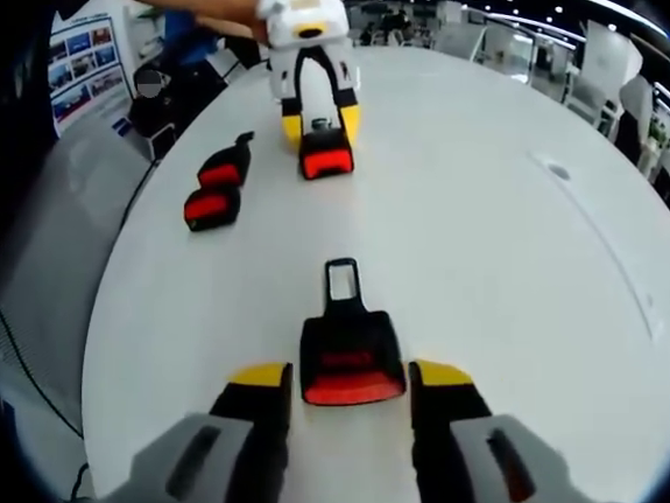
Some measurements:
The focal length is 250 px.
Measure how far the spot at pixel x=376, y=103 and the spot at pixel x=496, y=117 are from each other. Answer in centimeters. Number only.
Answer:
22.1
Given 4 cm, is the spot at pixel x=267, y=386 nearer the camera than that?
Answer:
no
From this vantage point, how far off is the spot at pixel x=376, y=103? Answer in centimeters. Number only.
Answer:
35.9
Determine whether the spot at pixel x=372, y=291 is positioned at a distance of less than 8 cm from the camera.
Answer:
no
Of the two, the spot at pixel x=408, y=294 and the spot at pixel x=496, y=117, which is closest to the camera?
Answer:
spot at pixel x=408, y=294
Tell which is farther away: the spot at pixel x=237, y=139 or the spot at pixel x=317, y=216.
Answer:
spot at pixel x=237, y=139
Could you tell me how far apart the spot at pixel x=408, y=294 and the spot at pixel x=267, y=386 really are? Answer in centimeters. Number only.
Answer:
10.2
